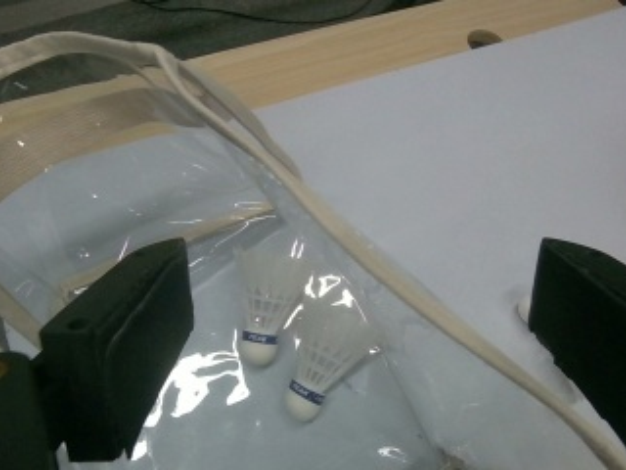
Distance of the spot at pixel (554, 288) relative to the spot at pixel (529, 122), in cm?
approximately 42.0 cm

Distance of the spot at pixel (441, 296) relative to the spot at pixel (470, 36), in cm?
approximately 35.3 cm

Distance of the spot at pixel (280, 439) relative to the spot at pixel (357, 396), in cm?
approximately 6.1 cm

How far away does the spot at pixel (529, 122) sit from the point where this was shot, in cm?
approximately 44.3 cm

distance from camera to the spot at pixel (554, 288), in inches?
approximately 3.4 in

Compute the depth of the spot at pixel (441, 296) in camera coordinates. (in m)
approximately 0.348 m

